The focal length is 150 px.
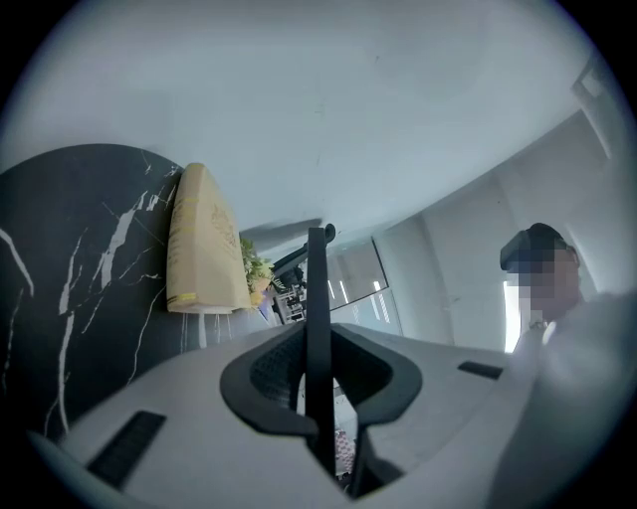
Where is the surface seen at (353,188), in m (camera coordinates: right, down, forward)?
(0.153, -0.295, 0.630)

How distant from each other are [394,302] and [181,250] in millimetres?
2951

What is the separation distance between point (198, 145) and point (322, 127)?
10.58 inches

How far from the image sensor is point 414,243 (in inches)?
106.15

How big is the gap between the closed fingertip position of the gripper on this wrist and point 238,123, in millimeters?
355

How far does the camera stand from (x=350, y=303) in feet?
7.812

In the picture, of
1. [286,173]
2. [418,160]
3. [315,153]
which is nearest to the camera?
[315,153]

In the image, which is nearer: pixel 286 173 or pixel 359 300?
pixel 286 173

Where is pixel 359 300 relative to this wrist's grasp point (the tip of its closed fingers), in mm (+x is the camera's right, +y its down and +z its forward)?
(667, 730, 2305)

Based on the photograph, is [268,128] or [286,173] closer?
[268,128]

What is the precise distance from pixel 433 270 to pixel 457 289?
25.30 inches

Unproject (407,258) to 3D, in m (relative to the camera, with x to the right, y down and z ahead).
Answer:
(1.680, 0.090, 2.630)

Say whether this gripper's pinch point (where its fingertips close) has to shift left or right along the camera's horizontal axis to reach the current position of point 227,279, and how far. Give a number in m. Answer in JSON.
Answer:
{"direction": "left", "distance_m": 0.137}

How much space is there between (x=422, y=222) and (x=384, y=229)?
50.03 inches

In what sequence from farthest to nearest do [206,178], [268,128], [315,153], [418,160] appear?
[418,160]
[315,153]
[268,128]
[206,178]

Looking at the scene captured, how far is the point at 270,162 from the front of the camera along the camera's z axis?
0.344 m

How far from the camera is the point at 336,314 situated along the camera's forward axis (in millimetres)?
2317

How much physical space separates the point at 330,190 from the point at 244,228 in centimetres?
44.2

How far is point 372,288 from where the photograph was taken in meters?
3.033

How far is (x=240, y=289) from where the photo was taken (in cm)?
22.5

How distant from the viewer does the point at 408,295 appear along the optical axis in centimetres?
254.5

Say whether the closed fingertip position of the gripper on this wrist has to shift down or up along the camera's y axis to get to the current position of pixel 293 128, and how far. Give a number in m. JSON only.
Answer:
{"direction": "up", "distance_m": 0.324}

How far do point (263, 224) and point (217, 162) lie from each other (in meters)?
0.443

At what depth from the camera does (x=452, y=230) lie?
80.49 inches

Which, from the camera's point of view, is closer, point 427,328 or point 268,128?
point 268,128

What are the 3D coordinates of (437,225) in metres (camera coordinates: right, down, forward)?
(2.160, -0.535, 2.318)

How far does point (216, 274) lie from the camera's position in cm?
16.4
